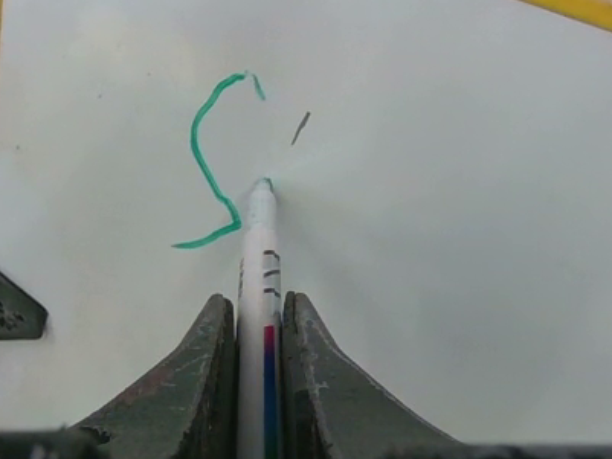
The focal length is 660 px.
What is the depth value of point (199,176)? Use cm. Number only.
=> 20.2
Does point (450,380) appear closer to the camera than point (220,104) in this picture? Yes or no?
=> No.
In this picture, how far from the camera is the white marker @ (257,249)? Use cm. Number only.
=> 16.8
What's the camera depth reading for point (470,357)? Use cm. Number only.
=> 21.6
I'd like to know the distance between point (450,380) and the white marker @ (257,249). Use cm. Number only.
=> 9.3
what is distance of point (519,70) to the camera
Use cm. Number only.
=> 17.0
